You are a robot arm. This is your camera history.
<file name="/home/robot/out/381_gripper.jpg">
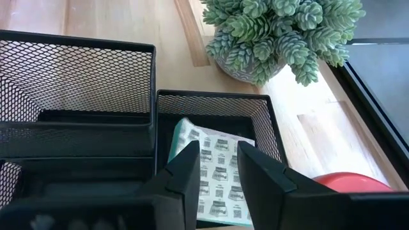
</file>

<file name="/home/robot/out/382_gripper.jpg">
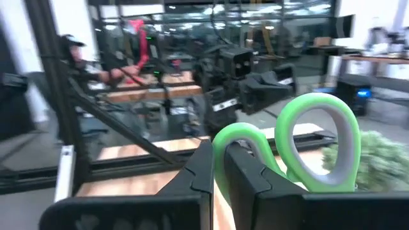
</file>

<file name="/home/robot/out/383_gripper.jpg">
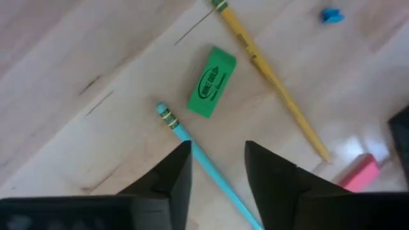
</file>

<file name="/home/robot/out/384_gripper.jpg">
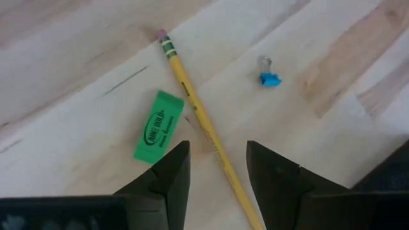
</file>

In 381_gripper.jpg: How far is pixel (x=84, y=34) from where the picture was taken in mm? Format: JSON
{"estimate_mm": 246}
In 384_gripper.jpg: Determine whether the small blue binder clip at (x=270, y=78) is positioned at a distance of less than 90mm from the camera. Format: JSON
{"estimate": false}
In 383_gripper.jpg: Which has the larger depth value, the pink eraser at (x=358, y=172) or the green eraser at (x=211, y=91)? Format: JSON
{"estimate": "pink eraser"}
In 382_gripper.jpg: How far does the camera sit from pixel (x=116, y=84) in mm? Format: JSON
{"estimate_mm": 1648}
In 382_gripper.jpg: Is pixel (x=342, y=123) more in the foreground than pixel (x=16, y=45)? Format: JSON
{"estimate": true}
